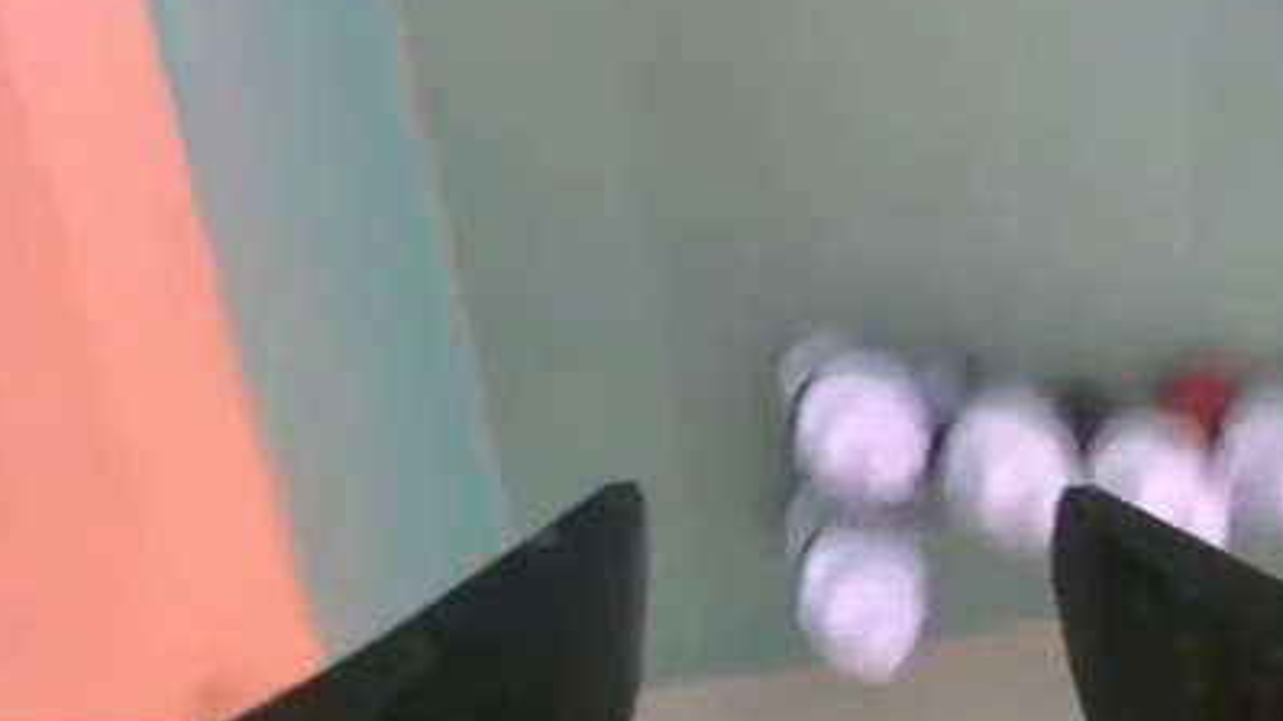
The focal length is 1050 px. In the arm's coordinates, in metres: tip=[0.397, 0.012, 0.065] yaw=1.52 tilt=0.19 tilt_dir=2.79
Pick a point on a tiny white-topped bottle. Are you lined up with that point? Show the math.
Tiny white-topped bottle: pixel (858, 402)
Spot straight below the gripper: (816, 459)
Gap right in the image ≈ 0.006 m
Gap up in the image ≈ 0.008 m
Image right, in the arm's axes = (cos(yaw), sin(yaw)) = (cos(1.52), sin(1.52)) = (0.051, 0.999)
Image up, in the arm's axes = (-sin(yaw), cos(yaw)) = (-0.999, 0.051)
Move = gap right × image right + gap up × image up = 0.006 × (0.051, 0.999) + 0.008 × (-0.999, 0.051) = (-0.008, 0.006) m
Goal = tip + move = (0.397, 0.012) + (-0.008, 0.006) = (0.389, 0.018) m
Distance to move = √((-0.008)² + 0.006²) = 0.010 m
Lined up (within 0.02 m)? 0.010 < 0.02, so yes
